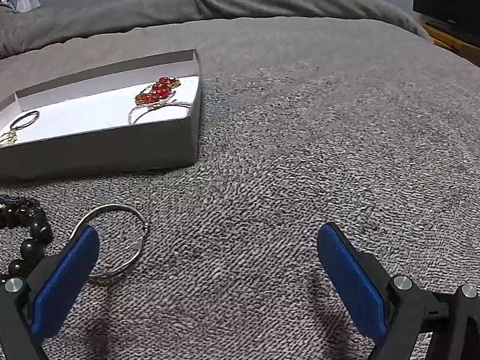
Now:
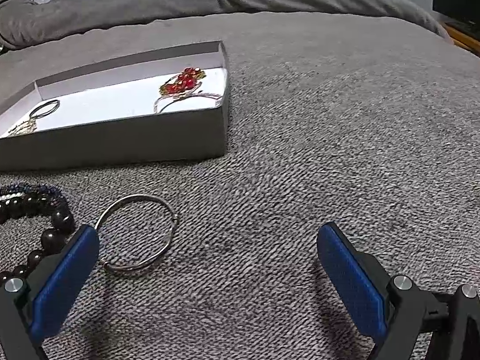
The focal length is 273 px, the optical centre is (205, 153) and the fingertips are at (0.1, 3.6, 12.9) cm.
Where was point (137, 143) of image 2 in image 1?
[111, 154]
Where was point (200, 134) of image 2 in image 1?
[171, 144]
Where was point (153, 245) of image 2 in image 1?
[125, 254]
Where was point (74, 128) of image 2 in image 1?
[52, 140]
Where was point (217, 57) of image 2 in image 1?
[191, 65]
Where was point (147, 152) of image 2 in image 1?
[121, 163]
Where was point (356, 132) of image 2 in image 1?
[327, 136]
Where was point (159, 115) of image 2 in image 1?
[132, 126]
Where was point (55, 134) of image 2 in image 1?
[34, 146]
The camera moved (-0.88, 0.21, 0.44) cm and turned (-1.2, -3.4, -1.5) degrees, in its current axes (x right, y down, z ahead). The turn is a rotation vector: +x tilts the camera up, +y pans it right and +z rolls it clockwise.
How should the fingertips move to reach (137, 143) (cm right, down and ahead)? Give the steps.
In image 1: (111, 154)
Lens distortion: small
Without the rotation = (111, 154) rotated by (1.2, 3.4, 1.5) degrees = (129, 146)
Disparity in x = 129 - 137 = -8 px, too small to triangulate
Depth by eye ~ 17.7 cm
Right of the camera = (x - centre x) * depth / focal length = (137 - 205) * 17.7 / 273 = -4.4 cm
Down from the camera = (y - centre y) * depth / focal length = (143 - 153) * 17.7 / 273 = -0.6 cm
From the fingertips = (right, down, depth) - fingertips = (-4.4, -0.6, 17.7) - (0.1, 3.6, 12.9) = (-4.5, -4.2, 4.8) cm
Would closing now pinch that exact spot? no
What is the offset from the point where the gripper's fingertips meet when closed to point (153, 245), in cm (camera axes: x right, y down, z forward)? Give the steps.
In image 1: (125, 254)
Lens distortion: too large to triangulate
Depth by eye ~ 13.2 cm
Right of the camera ~ -2.7 cm
Down from the camera ~ 4.7 cm
From the fingertips = (right, down, depth) - fingertips = (-2.7, 4.7, 13.2) - (0.1, 3.6, 12.9) = (-2.8, 1.1, 0.3) cm
Would closing now pinch that exact spot? maybe
